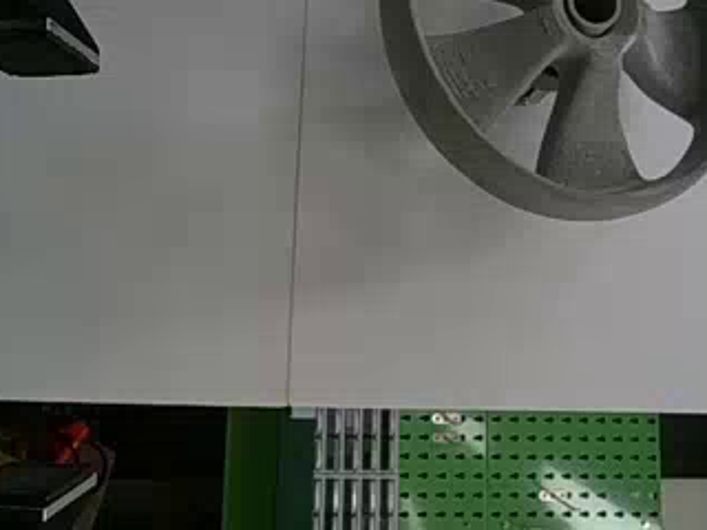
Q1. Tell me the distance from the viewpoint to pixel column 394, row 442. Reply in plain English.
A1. The camera is separated from pixel column 394, row 442 by 108.4 cm.

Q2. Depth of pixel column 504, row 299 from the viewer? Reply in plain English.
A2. From the viewpoint of this photo, pixel column 504, row 299 is 41.6 cm away.

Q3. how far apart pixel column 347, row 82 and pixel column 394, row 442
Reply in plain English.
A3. Straight-line distance, pixel column 347, row 82 to pixel column 394, row 442: 87.7 cm.

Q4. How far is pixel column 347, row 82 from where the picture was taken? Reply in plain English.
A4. The estimated depth of pixel column 347, row 82 from the camera is 42.2 cm.

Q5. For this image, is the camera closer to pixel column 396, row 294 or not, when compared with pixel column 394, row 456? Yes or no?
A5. yes

